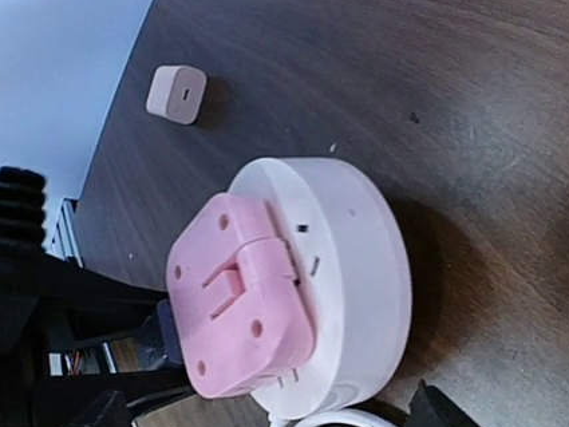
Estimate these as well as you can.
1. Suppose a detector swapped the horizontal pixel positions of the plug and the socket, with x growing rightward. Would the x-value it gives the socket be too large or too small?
too small
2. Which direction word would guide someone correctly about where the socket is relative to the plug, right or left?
right
